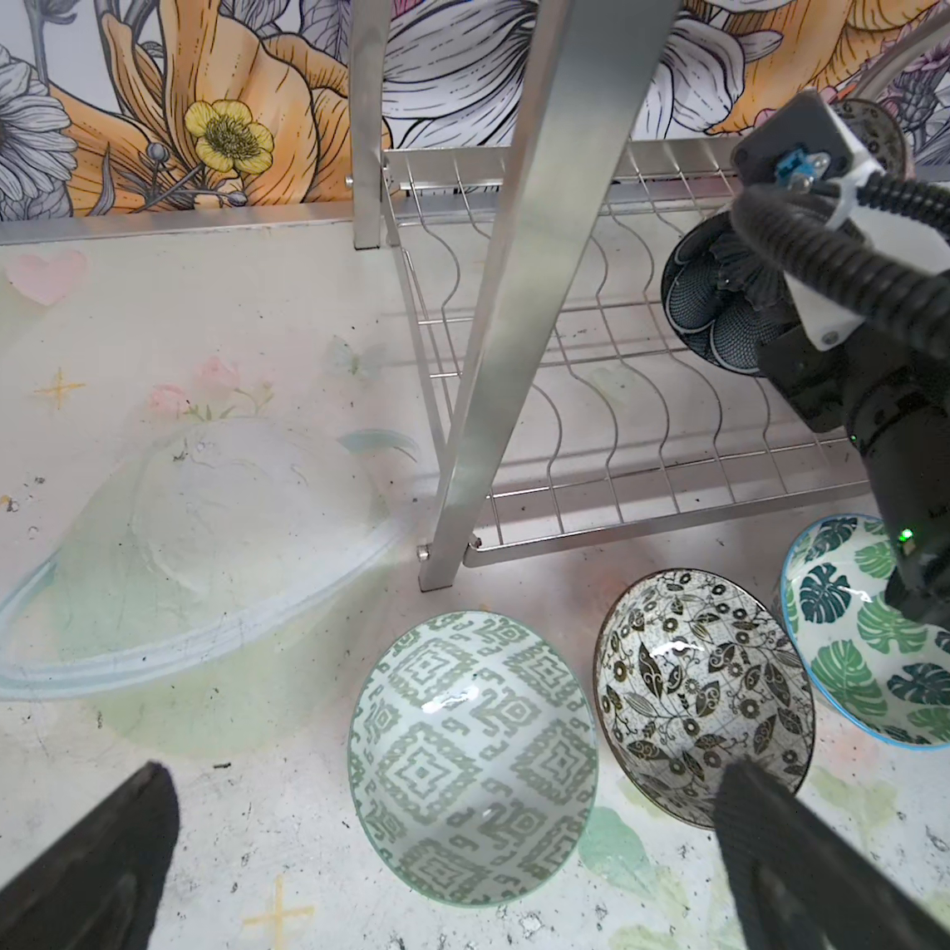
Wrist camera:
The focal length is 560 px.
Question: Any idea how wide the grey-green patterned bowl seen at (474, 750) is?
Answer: Approx. 120 millimetres

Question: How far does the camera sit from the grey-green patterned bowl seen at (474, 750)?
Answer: Approx. 309 millimetres

